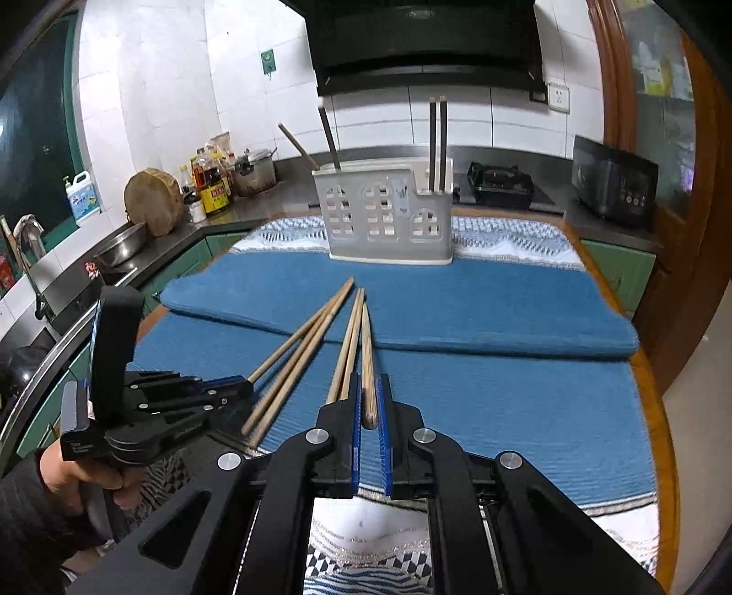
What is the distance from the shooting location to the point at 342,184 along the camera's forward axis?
356 mm

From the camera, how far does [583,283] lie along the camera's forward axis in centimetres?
31.1

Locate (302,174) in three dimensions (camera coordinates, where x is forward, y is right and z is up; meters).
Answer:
(1.192, -0.294, 0.642)

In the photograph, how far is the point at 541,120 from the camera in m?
0.758

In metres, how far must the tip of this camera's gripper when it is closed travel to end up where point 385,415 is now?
0.035

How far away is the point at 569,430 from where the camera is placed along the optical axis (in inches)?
6.94

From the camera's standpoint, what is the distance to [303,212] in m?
0.730

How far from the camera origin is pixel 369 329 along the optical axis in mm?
300

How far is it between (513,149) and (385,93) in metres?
0.561

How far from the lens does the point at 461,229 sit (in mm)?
479

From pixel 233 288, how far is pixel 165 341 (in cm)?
13.9

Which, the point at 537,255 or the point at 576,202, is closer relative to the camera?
the point at 537,255

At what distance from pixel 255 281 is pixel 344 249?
0.150 metres

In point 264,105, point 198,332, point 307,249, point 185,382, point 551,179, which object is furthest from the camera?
point 264,105

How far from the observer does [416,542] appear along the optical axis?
5.48 inches

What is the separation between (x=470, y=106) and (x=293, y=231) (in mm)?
888

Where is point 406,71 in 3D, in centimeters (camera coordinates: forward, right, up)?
(76.5, 15.9, 90.4)

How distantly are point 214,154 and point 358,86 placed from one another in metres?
0.678

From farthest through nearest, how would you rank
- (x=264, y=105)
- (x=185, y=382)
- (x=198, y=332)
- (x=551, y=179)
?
(x=264, y=105) → (x=551, y=179) → (x=198, y=332) → (x=185, y=382)

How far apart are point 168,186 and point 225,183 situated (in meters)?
0.283

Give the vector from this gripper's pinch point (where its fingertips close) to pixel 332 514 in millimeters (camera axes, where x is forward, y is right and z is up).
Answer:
(34, -24, -108)

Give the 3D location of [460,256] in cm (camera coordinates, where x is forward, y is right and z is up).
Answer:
(40.3, 14.4, 8.3)

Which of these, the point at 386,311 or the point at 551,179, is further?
the point at 551,179

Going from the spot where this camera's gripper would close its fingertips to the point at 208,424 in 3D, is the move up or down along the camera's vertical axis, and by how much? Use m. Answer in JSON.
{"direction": "down", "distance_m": 0.042}

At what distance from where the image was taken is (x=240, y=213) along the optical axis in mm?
919

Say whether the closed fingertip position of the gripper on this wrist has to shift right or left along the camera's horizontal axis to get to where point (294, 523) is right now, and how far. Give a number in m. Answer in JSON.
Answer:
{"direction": "left", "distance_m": 0.017}
